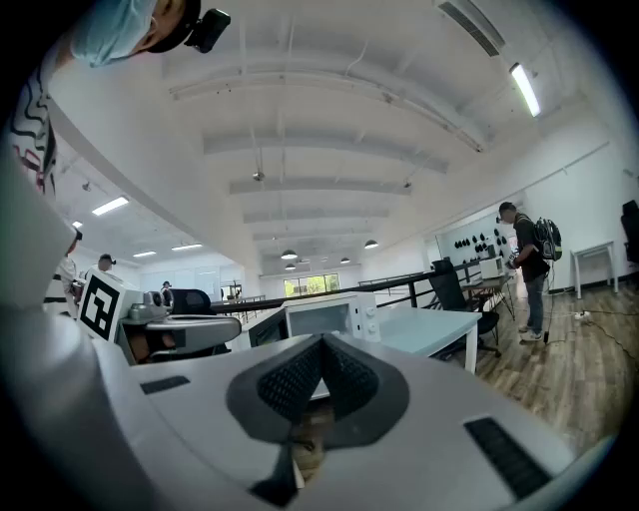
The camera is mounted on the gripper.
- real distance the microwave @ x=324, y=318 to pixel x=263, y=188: 12 feet
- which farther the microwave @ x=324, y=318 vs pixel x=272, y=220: pixel x=272, y=220
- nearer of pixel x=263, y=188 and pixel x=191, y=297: pixel x=191, y=297
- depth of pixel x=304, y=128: 7 feet
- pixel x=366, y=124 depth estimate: 7 feet
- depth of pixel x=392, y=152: 9 feet
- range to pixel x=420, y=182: 13 feet
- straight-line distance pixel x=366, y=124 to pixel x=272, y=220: 12 feet
